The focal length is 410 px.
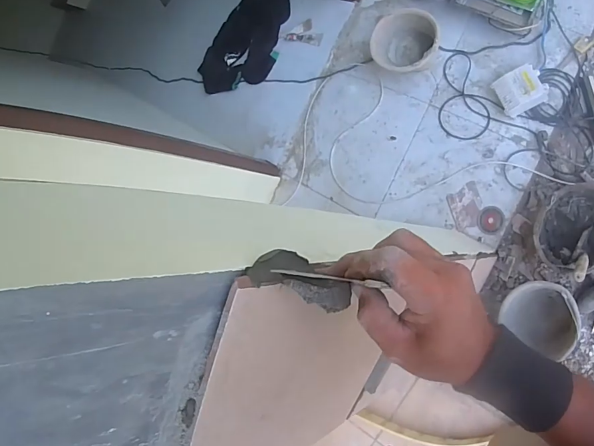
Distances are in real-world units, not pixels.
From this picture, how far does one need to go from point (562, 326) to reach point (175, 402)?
1250 mm

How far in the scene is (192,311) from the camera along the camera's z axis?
0.882 feet

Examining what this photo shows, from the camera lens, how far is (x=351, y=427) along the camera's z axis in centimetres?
151.4

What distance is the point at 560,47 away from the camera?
1.143m

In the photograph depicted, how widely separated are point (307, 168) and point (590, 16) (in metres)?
1.310

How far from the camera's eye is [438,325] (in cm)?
24.1

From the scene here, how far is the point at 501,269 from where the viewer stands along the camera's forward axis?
4.197 ft

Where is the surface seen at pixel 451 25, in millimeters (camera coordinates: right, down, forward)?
(556, -768, 1346)

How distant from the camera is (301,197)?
1.710 m

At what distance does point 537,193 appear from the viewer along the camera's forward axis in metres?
1.212

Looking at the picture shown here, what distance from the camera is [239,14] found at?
1.973m

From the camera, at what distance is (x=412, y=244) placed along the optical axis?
0.284 metres

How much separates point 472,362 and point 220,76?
1.974 metres

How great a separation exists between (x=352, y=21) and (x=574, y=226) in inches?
47.99

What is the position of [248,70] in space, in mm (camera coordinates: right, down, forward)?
(-244, -743, 1892)

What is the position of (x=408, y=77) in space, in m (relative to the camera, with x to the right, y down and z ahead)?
(0.414, -0.567, 1.464)
